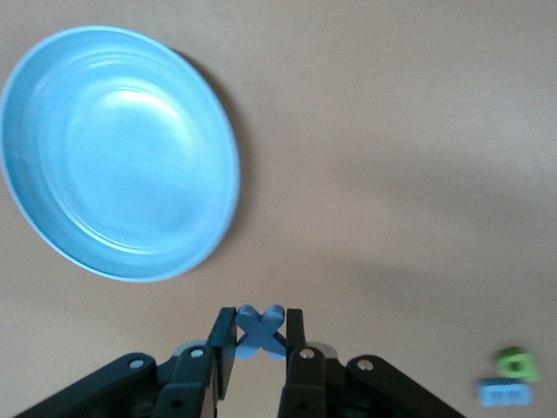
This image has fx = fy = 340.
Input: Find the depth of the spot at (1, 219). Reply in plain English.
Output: Close to 319 mm.
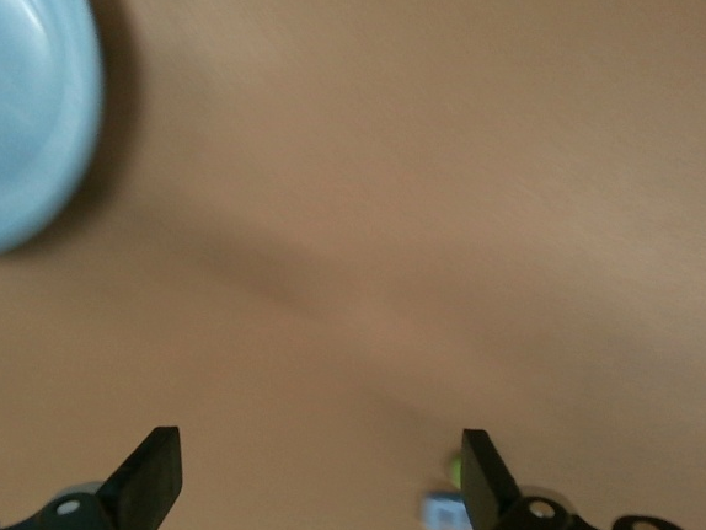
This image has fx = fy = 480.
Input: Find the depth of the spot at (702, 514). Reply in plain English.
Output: Close to 286 mm.
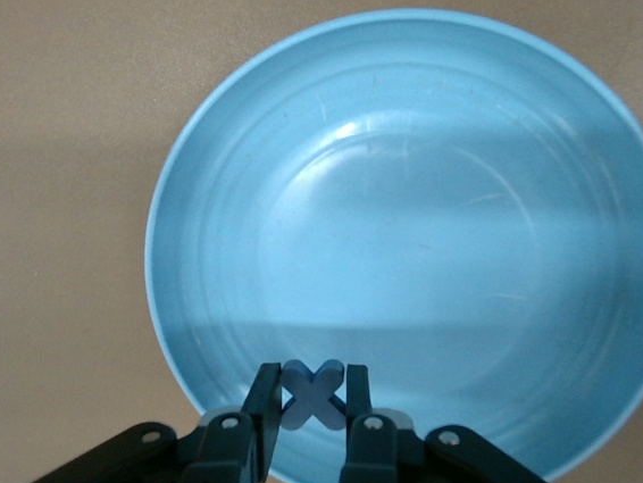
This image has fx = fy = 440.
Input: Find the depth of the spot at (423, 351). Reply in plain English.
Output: Close to 191 mm.
